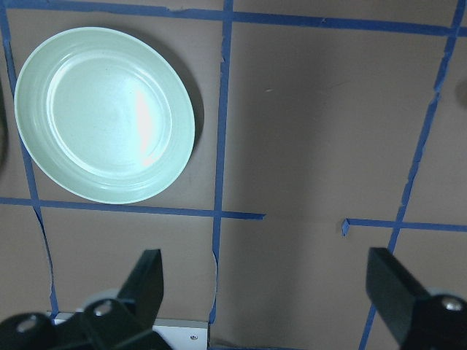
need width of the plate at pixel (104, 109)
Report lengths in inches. Just about 7.7 in.
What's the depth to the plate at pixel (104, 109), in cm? 38.8 cm from the camera.
